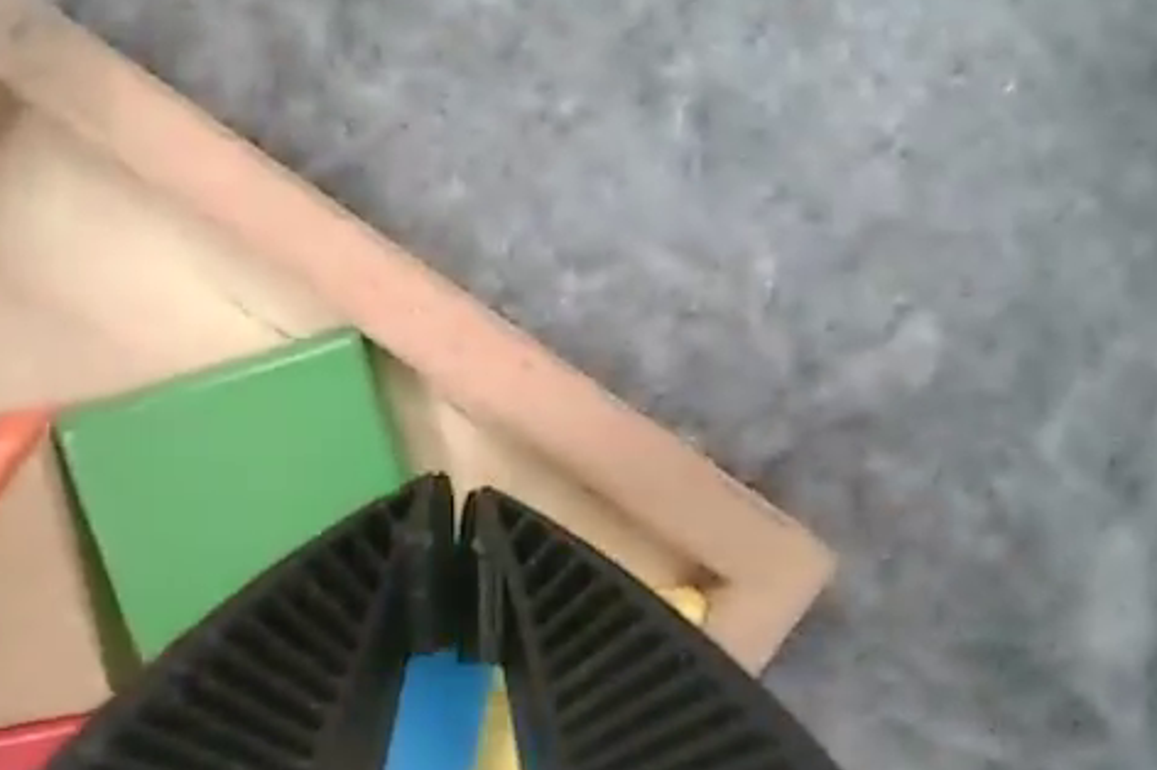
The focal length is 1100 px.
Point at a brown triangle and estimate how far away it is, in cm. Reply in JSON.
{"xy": [3, 651], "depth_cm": 12.8}
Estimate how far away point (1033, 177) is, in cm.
13.6
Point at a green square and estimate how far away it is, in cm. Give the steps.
Position in the image: (209, 472)
Endpoints: (94, 538), (392, 439)
Span in pixels = √((392 − 94)² + (538 − 439)²) = 314 px
Physical span ≈ 3.5 cm
Distance = focal length × physical span ÷ span in pixels = 1100 × 3.5 ÷ 314 = 12.3 cm
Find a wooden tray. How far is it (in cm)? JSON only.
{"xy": [23, 229], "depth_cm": 12.8}
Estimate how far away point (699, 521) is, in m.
0.132
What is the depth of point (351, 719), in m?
0.094
